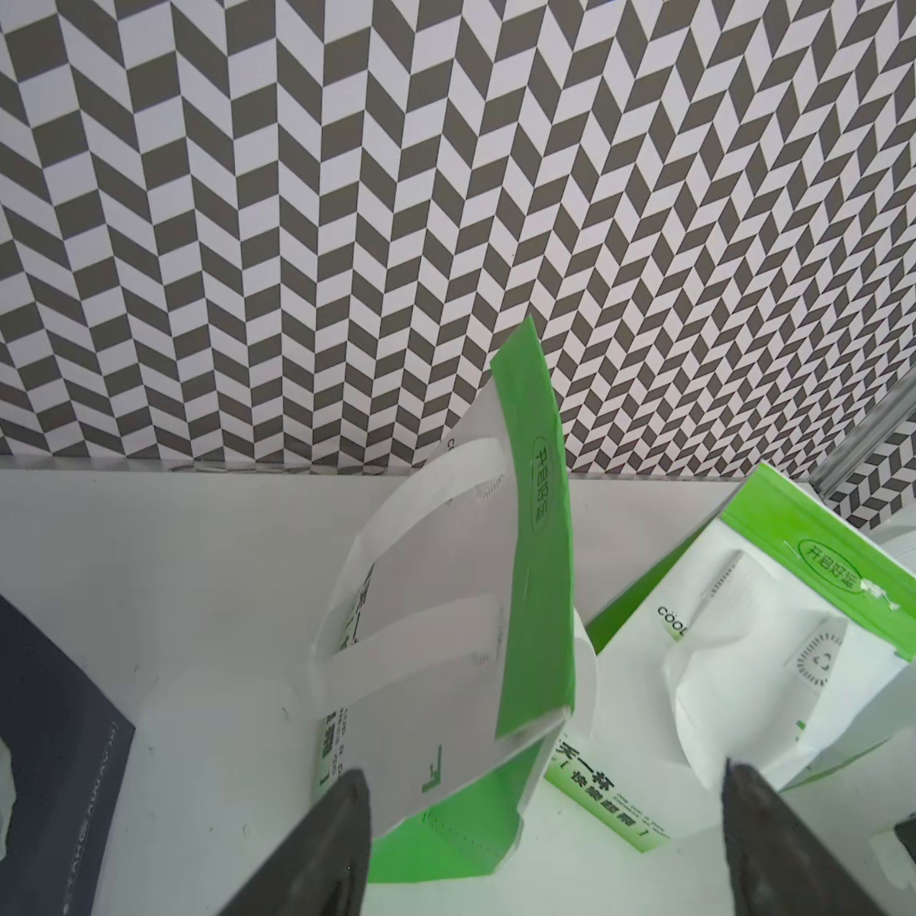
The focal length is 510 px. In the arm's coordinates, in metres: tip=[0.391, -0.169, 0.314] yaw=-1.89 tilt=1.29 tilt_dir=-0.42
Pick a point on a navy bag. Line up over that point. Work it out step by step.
Navy bag: pixel (6, 698)
Spot straight below the gripper: below the picture
Offset right in the picture ~ -0.170 m
Offset up in the picture ~ 0.066 m
Picture right, in the arm's axes = (cos(yaw), sin(yaw)) = (cos(-1.89), sin(-1.89)) = (-0.314, -0.949)
Picture up, in the arm's axes = (-sin(yaw), cos(yaw)) = (0.949, -0.314)
Move = offset right * picture right + offset up * picture up = -0.170 * (-0.314, -0.949) + 0.066 * (0.949, -0.314) = (0.116, 0.141) m
Goal = tip + move = (0.391, -0.169) + (0.116, 0.141) = (0.507, -0.028) m
Distance to move = sqrt(0.116**2 + 0.141**2) = 0.183 m
Lined up before moving (within 0.02 m)? 0.183 >= 0.02, so no
